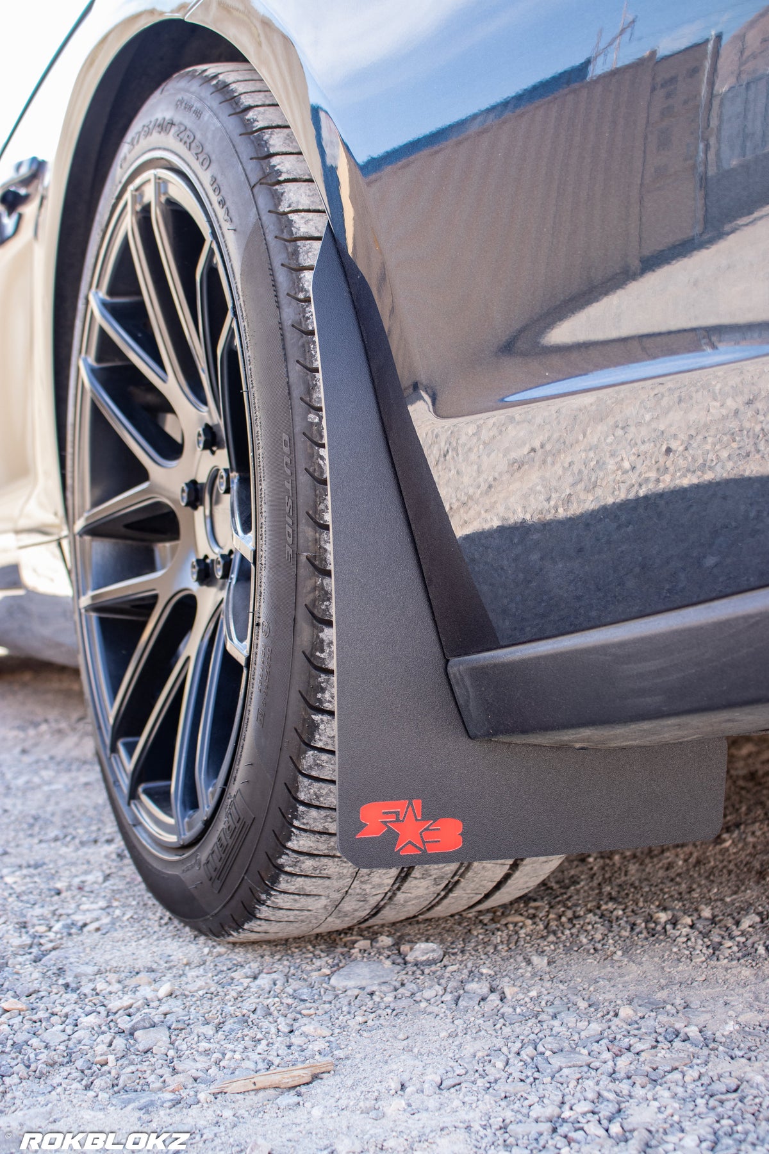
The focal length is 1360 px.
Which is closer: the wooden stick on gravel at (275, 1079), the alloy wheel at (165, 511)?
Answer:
The wooden stick on gravel.
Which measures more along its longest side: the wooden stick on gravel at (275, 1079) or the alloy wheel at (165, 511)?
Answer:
The alloy wheel.
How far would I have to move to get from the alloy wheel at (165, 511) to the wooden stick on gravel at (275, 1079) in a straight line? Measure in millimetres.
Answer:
527 mm.
